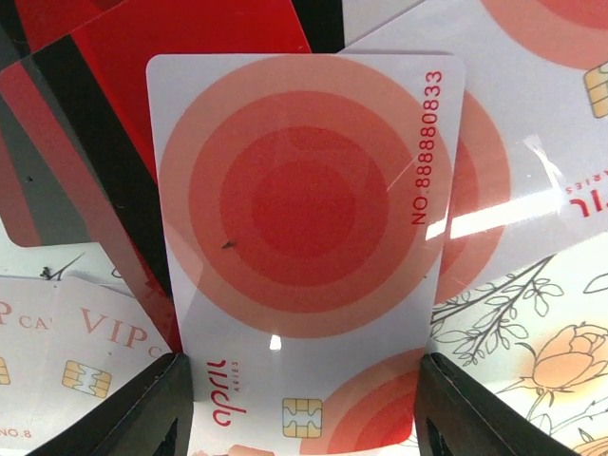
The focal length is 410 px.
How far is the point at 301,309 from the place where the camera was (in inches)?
3.34

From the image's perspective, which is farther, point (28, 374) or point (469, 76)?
point (28, 374)

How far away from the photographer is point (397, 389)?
9.4 centimetres

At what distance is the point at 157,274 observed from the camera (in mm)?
87

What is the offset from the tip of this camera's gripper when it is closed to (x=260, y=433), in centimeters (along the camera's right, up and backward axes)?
(-1.1, -1.6, -0.5)

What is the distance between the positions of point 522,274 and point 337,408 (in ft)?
0.166

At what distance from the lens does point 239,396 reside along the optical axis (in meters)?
0.095

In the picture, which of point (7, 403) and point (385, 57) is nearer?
point (385, 57)

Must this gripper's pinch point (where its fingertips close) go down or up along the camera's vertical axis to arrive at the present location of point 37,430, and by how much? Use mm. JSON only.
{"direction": "down", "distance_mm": 20}

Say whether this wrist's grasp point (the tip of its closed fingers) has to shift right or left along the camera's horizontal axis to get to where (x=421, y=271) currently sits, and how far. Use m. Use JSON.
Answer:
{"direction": "right", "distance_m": 0.023}

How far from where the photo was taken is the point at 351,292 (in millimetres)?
84

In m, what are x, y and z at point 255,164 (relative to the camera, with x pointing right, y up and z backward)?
(-0.009, 0.011, -0.075)

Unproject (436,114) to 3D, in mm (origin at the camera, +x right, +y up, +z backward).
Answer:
(23, 20, -72)

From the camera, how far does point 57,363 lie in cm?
9.8

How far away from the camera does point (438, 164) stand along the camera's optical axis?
7.5 centimetres

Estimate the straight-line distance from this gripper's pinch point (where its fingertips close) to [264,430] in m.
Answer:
0.018

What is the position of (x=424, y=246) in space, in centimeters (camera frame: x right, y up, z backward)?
(2.3, -0.4, -8.1)

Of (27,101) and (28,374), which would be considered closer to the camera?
(27,101)

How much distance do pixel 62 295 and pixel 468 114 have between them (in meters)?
0.092

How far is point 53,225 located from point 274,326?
1.99 inches

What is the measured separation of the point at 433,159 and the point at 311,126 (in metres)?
0.023

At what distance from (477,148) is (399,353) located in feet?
0.150

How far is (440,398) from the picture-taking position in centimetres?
7.7

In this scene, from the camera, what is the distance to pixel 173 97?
0.072m

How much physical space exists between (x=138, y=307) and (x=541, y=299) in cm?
8.8
